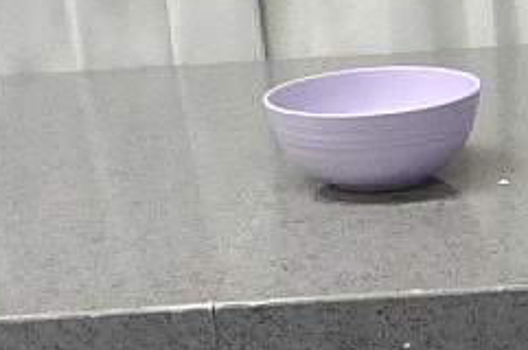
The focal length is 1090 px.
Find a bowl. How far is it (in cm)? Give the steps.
Pixel: (371, 125)
Edges: (272, 127), (472, 127)
Size in the image = 472 - 272 = 200 px
Actual size ≈ 11.8 cm
Distance from the camera = focal length × actual size / size in the image = 1090 × 11.8 / 200 = 64.3 cm
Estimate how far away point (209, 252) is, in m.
0.587
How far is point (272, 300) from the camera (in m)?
0.518
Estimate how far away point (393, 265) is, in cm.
55.3
